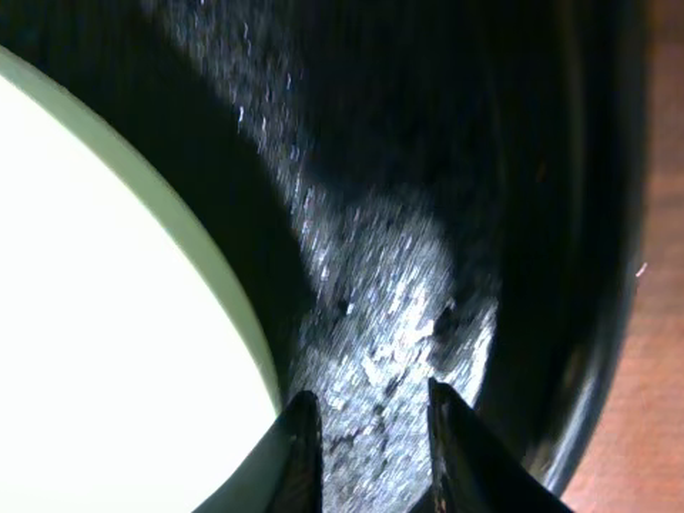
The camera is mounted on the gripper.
How far is the wet tray floor located at x=381, y=298 from me, looking through this camera? Use meters. Return JSON.
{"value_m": 0.120}
How far from the camera would you say point x=374, y=462 is? Use meters. Return JSON.
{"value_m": 0.125}
is the camera less than 0.2m away from the plate located at x=53, y=257
Return JSON.
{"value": true}
Is point x=657, y=24 less than 0.041m out from the lens? Return JSON.
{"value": false}
Can you tell how far point x=200, y=485 is from the camera? Use meters. Return JSON.
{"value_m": 0.156}
Is point x=460, y=99 further away from the camera than point x=54, y=268? Return JSON.
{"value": false}
Point x=59, y=354: more than 0.37m from the lens or not? Return JSON.
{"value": false}
